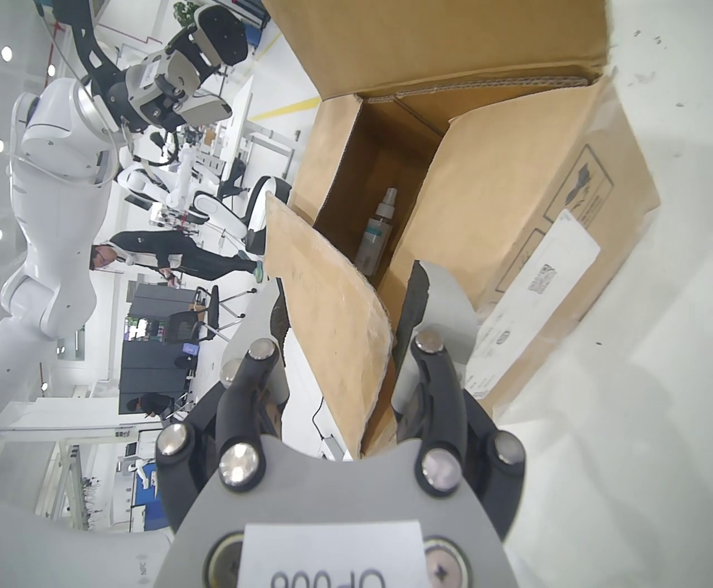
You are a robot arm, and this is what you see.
what is distance of the white label at column 549, row 261 to the camera
Give it in metres. Return JSON. Answer: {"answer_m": 0.134}
What's the depth of the surface at column 253, row 403 in this frame? Give it in metres. Return JSON. Answer: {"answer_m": 0.070}
For this image, is the surface at column 417, row 274 less than 0.065 m away from the camera? Return JSON. Answer: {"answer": false}
Relative to the camera, is the surface at column 355, row 118 farther off than the surface at column 279, row 363? Return JSON. Answer: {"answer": true}
What depth does the camera see the surface at column 592, row 232 at? Give it in metres. Return JSON. Answer: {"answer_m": 0.136}
